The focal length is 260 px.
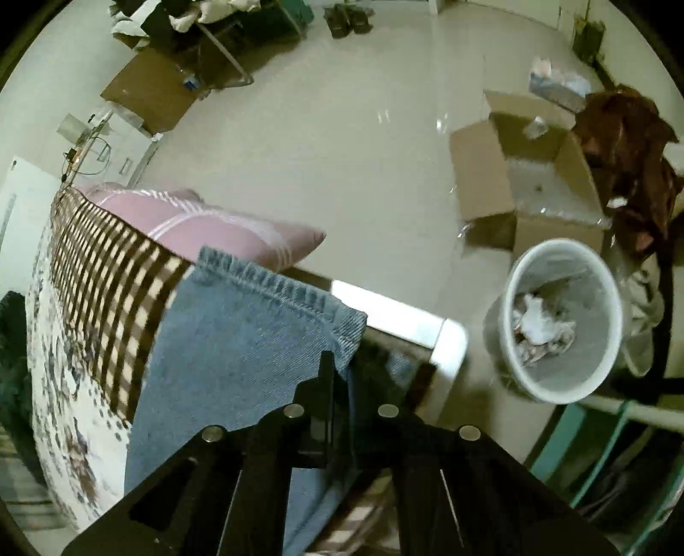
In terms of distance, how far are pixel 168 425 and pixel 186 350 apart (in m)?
0.061

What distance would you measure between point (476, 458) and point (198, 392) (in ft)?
0.530

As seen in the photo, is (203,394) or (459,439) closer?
(459,439)

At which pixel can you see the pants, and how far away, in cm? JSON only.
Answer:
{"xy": [238, 332], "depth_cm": 15.0}

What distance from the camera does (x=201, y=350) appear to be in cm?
15.2

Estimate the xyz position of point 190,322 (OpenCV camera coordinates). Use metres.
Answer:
(-0.101, 0.021, 0.157)

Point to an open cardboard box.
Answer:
(540, 170)

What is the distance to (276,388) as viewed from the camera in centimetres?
13.7

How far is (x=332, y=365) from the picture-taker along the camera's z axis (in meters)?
0.102

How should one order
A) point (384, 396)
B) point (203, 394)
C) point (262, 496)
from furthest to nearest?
1. point (203, 394)
2. point (384, 396)
3. point (262, 496)

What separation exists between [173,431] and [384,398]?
15.9cm

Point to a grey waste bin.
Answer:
(555, 321)

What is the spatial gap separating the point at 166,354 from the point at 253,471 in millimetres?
145

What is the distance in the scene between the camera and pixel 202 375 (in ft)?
0.488

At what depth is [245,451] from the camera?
61 mm

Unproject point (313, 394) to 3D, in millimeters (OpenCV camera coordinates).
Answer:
(-9, 35, 85)

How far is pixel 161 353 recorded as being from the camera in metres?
0.155

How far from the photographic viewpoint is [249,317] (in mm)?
150

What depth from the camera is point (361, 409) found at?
7.7 cm

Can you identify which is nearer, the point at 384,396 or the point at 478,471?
the point at 478,471

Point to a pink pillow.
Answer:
(205,227)
